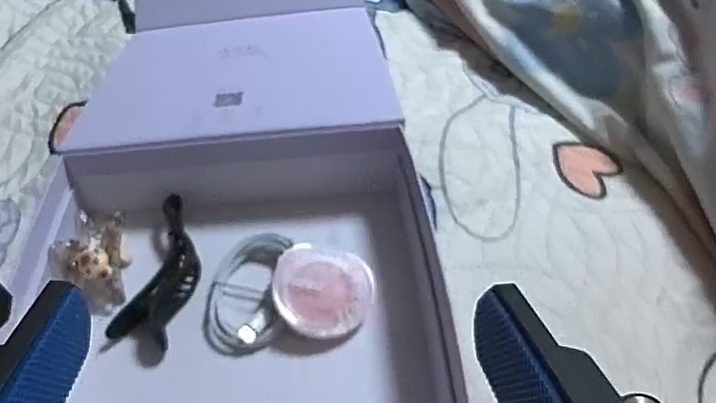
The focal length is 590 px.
Operator: In a 1x2 grid whose cells are indexed by increasing x, which cell contains the black hair clip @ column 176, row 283, column 1 or column 0?
Robot: Column 0.
Operator: In a per-half count of items, which half's total, right or left, does the lilac box @ column 249, row 99 add to?
Robot: Left.
Operator: Which way, right or left in the camera view, would the black hair clip need to slide to close the horizontal gap with the pink round compact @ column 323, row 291?
Robot: Right.
